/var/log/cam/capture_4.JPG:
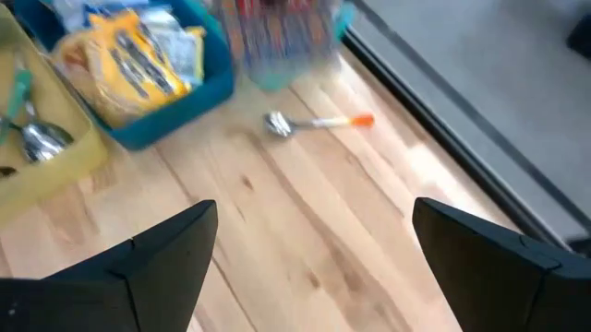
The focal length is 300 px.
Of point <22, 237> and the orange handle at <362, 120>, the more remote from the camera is the orange handle at <362, 120>.
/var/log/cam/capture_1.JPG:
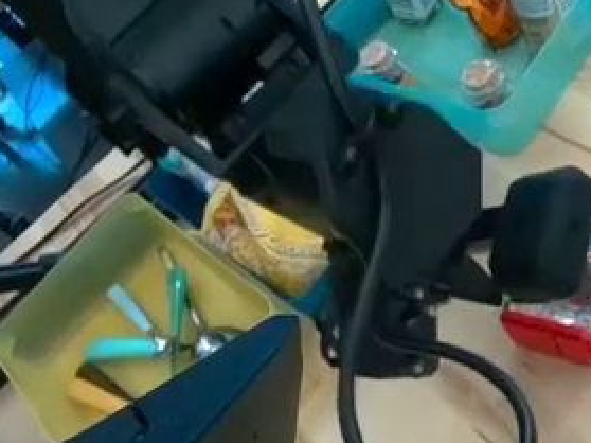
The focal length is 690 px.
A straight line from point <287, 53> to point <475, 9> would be 367 mm long.
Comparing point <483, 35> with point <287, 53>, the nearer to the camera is point <287, 53>.
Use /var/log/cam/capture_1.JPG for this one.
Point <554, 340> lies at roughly 419 mm from the camera.
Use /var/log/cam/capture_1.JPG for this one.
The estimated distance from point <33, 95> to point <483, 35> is 2444 mm.
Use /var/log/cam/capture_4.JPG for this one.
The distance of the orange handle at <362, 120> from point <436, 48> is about 1680 mm.
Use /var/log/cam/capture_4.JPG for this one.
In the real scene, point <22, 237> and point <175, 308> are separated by 367 mm, point to point.
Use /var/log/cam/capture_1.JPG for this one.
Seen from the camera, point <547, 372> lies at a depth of 442 mm.
